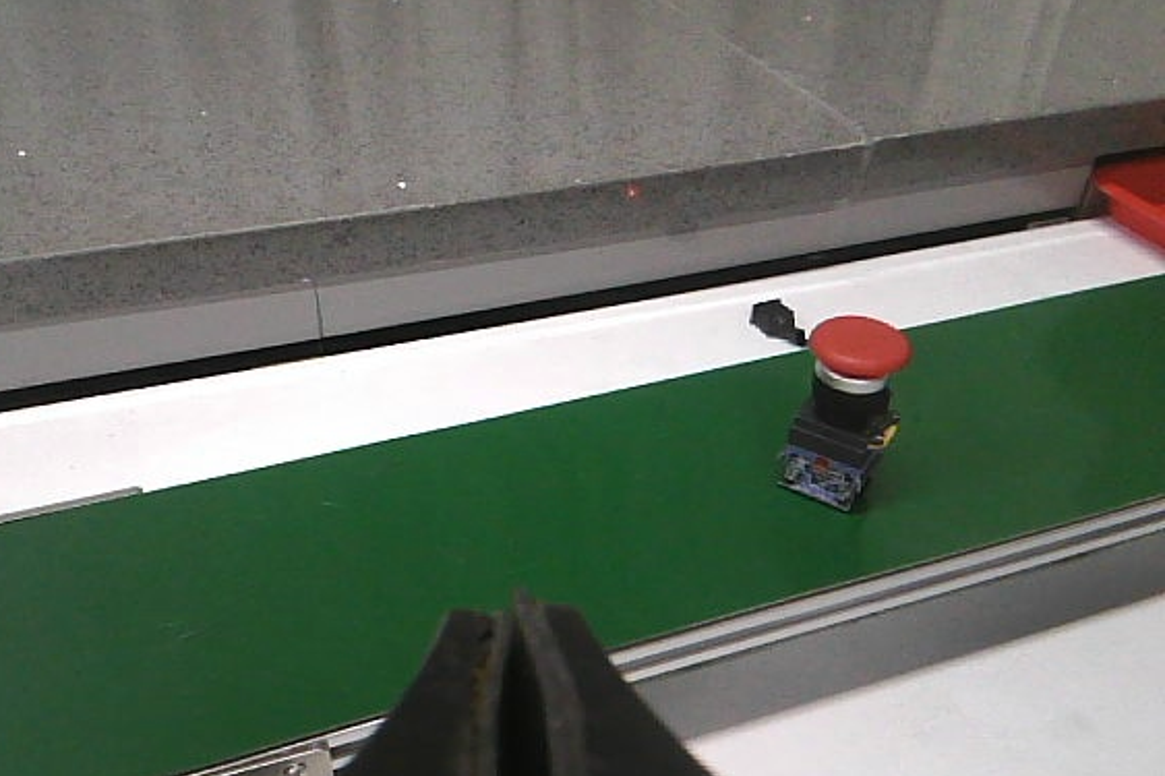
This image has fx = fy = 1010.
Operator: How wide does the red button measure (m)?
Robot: I'd put it at 0.036 metres.
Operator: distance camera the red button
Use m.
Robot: The depth is 0.399 metres.
